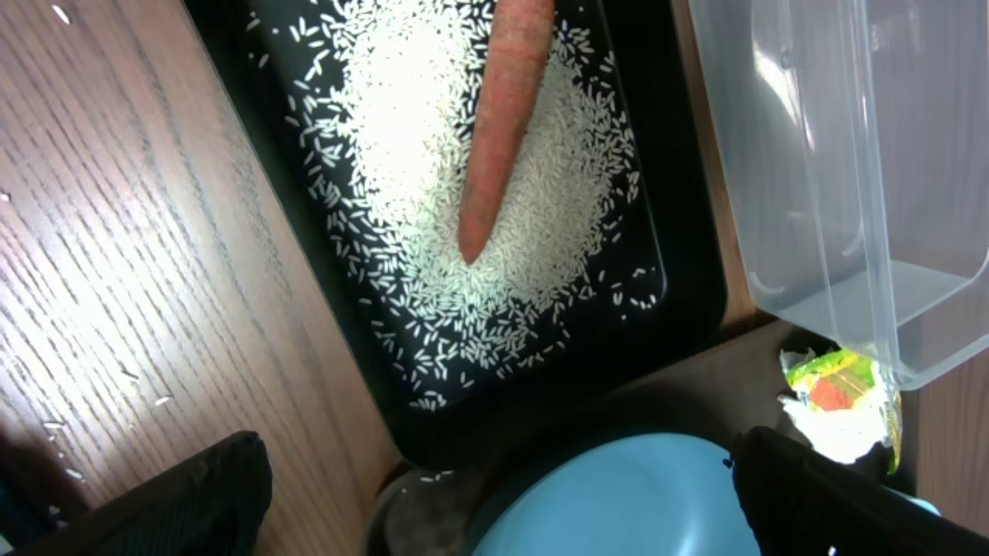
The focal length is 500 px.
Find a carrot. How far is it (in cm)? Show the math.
Position in the image: (519, 44)
Opposite edges: (474, 125), (523, 134)
Span in pixels = sqrt((523 - 474)**2 + (134 - 125)**2) = 50 px
Physical span ~ 2.3 cm
Depth = focal length * physical span / span in pixels = 500 * 2.3 / 50 = 23.0 cm
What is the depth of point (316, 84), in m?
0.219
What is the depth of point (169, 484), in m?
0.071
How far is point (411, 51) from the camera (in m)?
0.227
